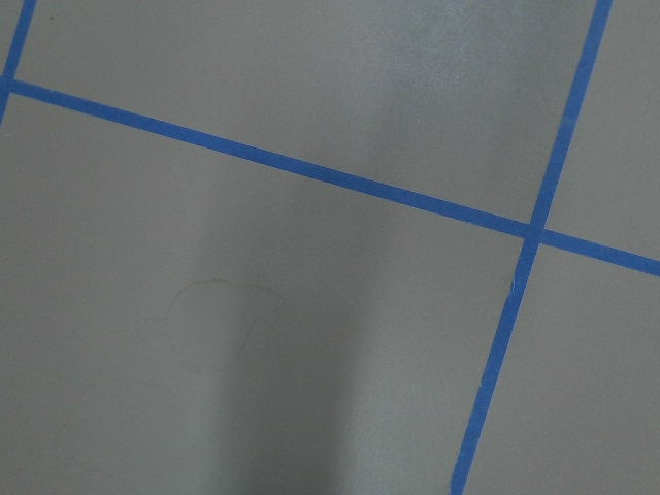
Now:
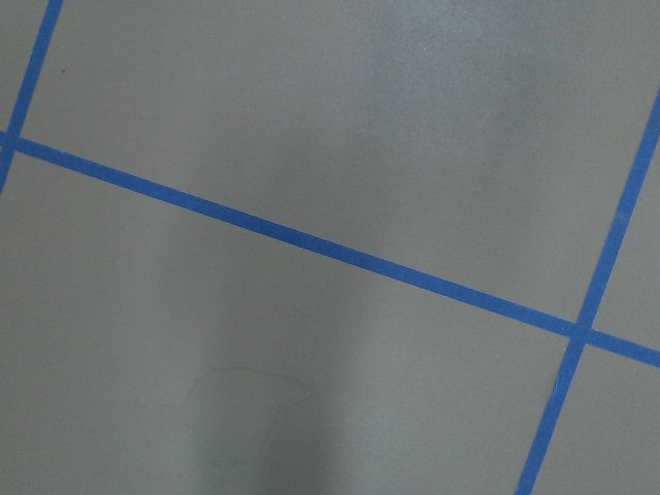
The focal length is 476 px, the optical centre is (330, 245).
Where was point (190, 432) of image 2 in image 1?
[174, 343]
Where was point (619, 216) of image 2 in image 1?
[565, 120]
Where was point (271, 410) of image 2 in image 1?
[248, 319]
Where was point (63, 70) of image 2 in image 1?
[51, 17]
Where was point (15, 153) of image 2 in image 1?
[10, 93]
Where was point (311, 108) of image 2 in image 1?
[275, 38]
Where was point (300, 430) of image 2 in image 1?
[275, 337]
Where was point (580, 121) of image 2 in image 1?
[524, 34]
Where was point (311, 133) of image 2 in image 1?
[276, 60]
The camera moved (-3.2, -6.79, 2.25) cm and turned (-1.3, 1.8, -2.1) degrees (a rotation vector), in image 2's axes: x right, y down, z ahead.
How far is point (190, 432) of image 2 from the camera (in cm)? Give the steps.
Match in image 1: (174, 343)
Lens distortion: small
Without the rotation = (174, 343) rotated by (1.3, -1.8, 2.1) degrees = (155, 327)
Parallax in y = 327 - 432 = -105 px
Pixels from centre = 327 - 245 = 82 px
Depth = (focal length × move down - pixels from centre × move ahead) / parallax = (476 × (-6.79) - 82 × 2.25) / (-105) = (-3232.04 - 184.5) / (-105) = -3416.54 / (-105) = 32.5 cm
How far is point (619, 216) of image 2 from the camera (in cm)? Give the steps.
Match in image 1: (565, 120)
Lens distortion: small
Without the rotation = (565, 120) rotated by (1.3, -1.8, 2.1) degrees = (553, 119)
Parallax in y = 119 - 216 = -97 px
Pixels from centre = 119 - 245 = -126 px
Depth = (focal length × move down - pixels from centre × move ahead) / parallax = (476 × (-6.79) - (-126) × 2.25) / (-97) = (-3232.04 - (-283.5)) / (-97) = -2948.54 / (-97) = 30.4 cm
